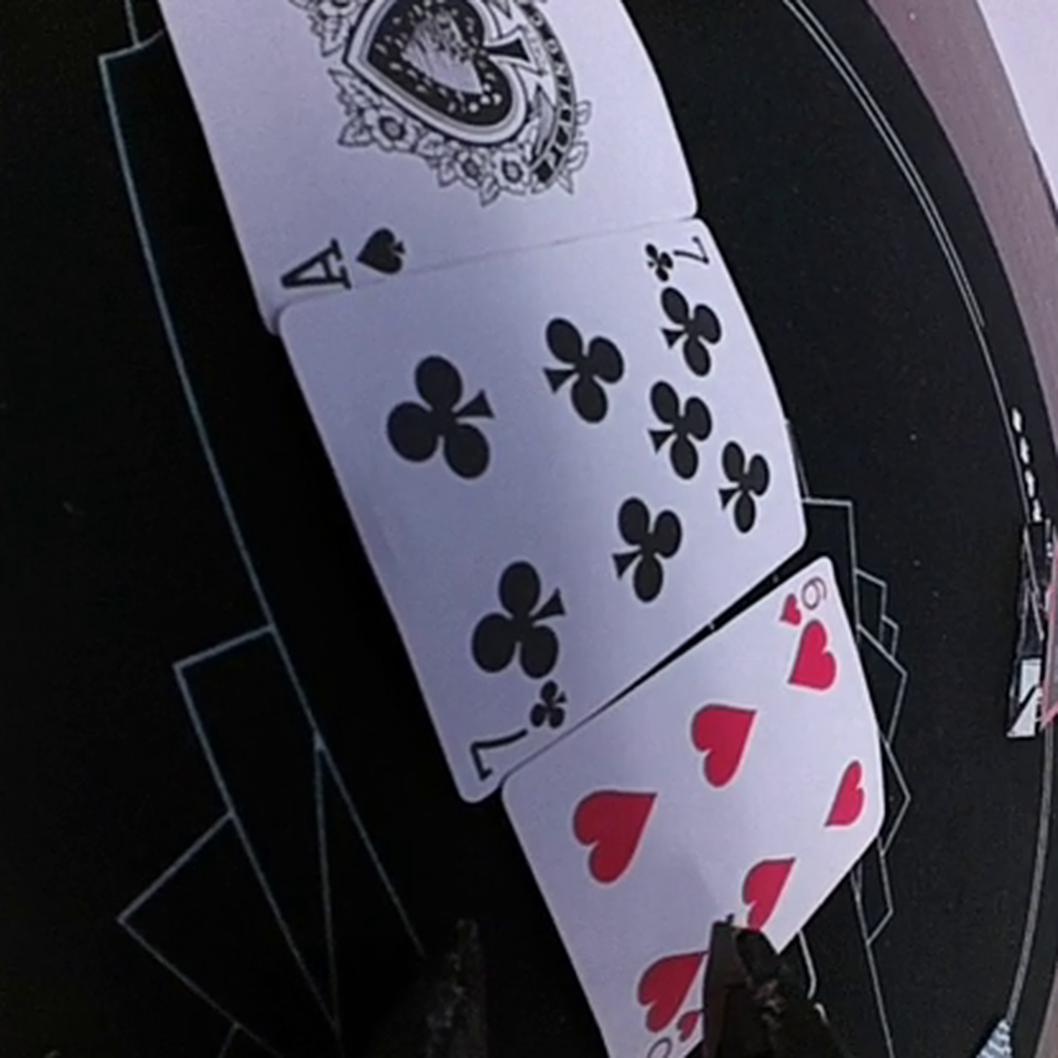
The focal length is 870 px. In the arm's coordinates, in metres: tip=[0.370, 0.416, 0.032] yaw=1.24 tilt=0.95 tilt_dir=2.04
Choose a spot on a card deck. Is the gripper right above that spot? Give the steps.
Card deck: at (551, 424)
Going straight down, the gripper lands at: (528, 945)
Error right in the picture ≈ 0.002 m
Error up in the picture ≈ 0.069 m
Picture right, in the arm's axes = (cos(yaw), sin(yaw)) = (cos(1.24), sin(1.24)) = (0.325, 0.946)
Picture up, in the arm's axes = (-sin(yaw), cos(yaw)) = (-0.946, 0.325)
Move = error right × picture right + error up × picture up = 0.002 × (0.325, 0.946) + 0.069 × (-0.946, 0.325) = (-0.065, 0.024) m
New position = tip + move = (0.370, 0.416) + (-0.065, 0.024) = (0.305, 0.440) m
Distance to move = √((-0.065)² + 0.024²) = 0.069 m
Lined up (within 0.02 m)? 0.069 ≥ 0.02, so no
